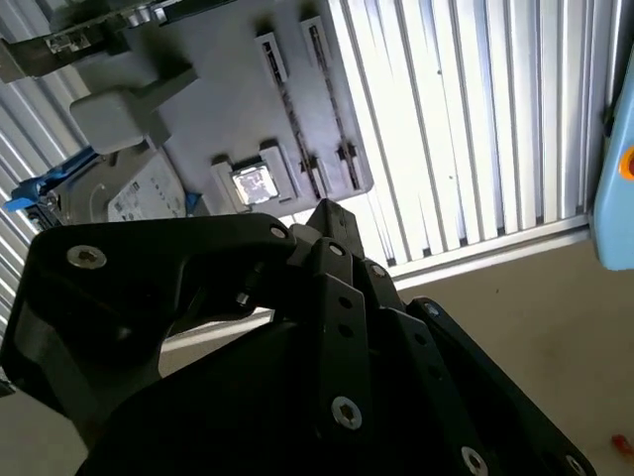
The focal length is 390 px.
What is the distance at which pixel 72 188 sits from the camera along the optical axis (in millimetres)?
232

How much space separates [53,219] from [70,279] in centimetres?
18.3

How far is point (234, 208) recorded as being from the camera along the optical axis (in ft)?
1.223

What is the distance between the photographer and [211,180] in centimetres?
36.6

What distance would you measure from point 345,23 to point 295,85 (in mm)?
61

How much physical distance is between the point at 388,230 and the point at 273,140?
0.151 meters

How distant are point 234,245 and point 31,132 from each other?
354mm

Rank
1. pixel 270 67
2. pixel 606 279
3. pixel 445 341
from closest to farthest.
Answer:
pixel 445 341, pixel 270 67, pixel 606 279

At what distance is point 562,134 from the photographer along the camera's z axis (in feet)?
1.168

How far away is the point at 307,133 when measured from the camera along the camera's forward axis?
343mm

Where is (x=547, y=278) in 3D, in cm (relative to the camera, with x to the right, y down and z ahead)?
(27.1, 4.8, 45.5)

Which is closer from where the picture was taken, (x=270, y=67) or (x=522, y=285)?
(x=270, y=67)

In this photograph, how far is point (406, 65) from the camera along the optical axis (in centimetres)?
32.2

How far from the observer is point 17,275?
42.4 centimetres

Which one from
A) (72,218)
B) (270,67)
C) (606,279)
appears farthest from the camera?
(606,279)

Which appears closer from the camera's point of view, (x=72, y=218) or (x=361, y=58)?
(x=72, y=218)

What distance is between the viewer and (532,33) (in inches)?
12.22

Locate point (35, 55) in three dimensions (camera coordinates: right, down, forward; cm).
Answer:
(-15.6, -10.1, 21.6)

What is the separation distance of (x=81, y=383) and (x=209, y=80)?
29.9 centimetres

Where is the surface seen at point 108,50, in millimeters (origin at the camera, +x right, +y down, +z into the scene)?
(-149, -134, 278)

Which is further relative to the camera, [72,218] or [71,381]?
[72,218]

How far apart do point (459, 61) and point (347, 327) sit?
31.0 centimetres

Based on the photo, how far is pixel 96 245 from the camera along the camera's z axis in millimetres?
78
